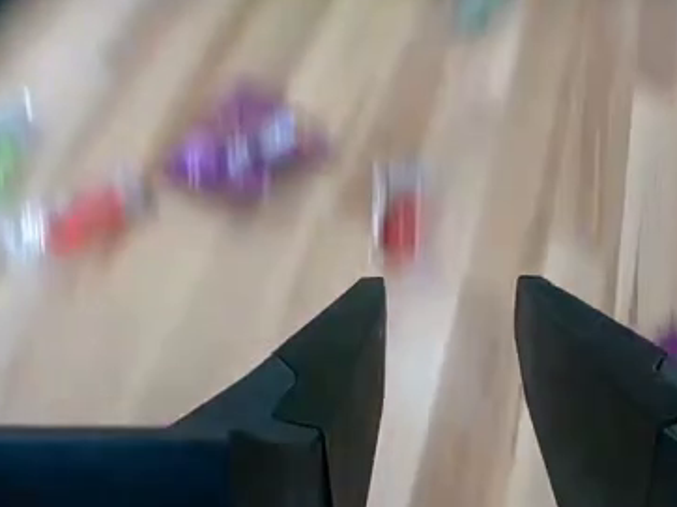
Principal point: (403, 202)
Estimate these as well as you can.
Prompt: Report x, y, z in cm for the magenta-purple packet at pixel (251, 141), relative to the camera, with axes x right, y forward, z up.
Response: (-8.9, 35.8, 3.6)

